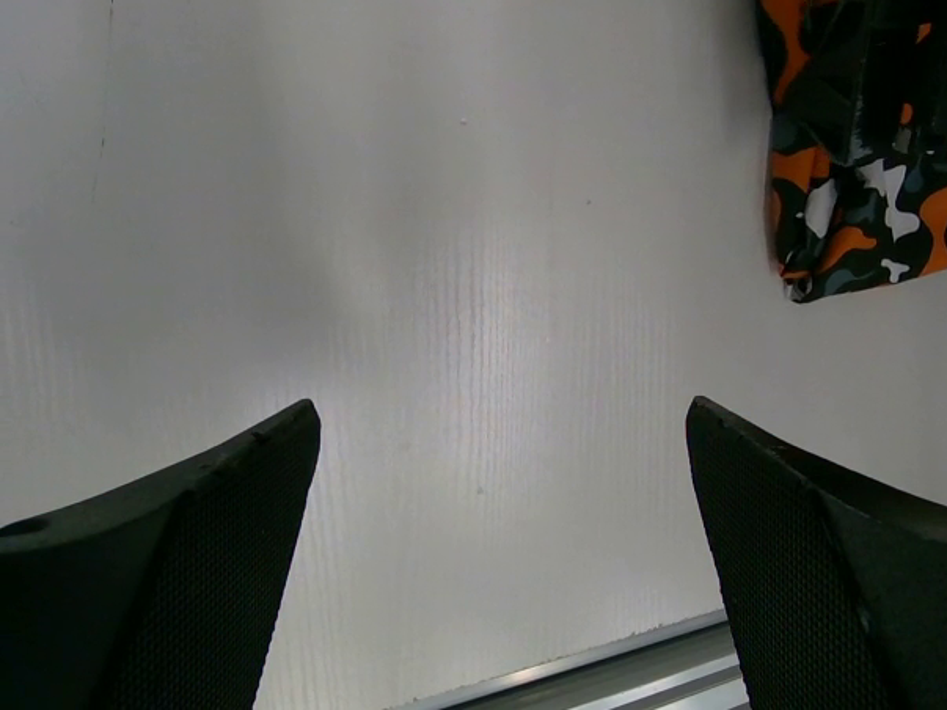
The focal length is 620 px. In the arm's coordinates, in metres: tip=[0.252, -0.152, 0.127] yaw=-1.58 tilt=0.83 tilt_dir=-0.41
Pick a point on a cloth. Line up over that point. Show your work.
Cloth: at (899, 219)
Spot straight below the gripper: (393, 344)
Error right in the picture ~ 0.273 m
Error up in the picture ~ 0.055 m
Picture right, in the arm's axes = (cos(yaw), sin(yaw)) = (cos(-1.58), sin(-1.58)) = (-0.009, -1.000)
Picture up, in the arm's axes = (-sin(yaw), cos(yaw)) = (1.000, -0.009)
Move = error right * picture right + error up * picture up = 0.273 * (-0.009, -1.000) + 0.055 * (1.000, -0.009) = (0.053, -0.273) m
New position = tip + move = (0.252, -0.152) + (0.053, -0.273) = (0.305, -0.425) m
Distance to move = sqrt(0.053**2 + (-0.273)**2) = 0.278 m
Lined up before moving (within 0.02 m)? 0.278 >= 0.02, so no
